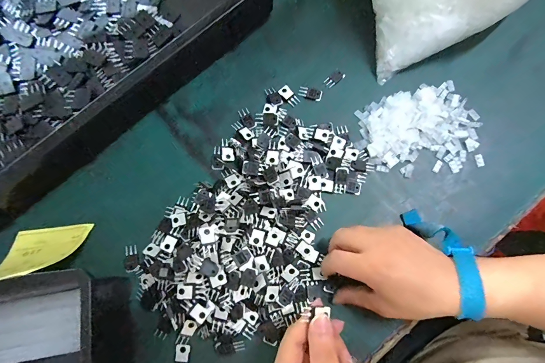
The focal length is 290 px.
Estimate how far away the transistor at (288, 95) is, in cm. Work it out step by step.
Opposite edges: (281, 87), (296, 105)
Actual span ≈ 3.1 cm
Span in pixels = √((296 - 281)² + (105 - 87)²) = 23 px
Depth = focal length × actual span / span in pixels = 290 × 3.1 / 23 = 39.1 cm
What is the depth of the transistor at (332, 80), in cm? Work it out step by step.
Opposite edges: (325, 86), (342, 72)
Actual span ≈ 3.0 cm
Span in pixels = √((342 - 325)² + (86 - 72)²) = 22 px
Depth = focal length × actual span / span in pixels = 290 × 3.0 / 22 = 39.5 cm
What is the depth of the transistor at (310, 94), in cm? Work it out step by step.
Opposite edges: (298, 90), (321, 96)
Actual span ≈ 3.2 cm
Span in pixels = √((321 - 298)² + (96 - 90)²) = 24 px
Depth = focal length × actual span / span in pixels = 290 × 3.2 / 24 = 38.7 cm
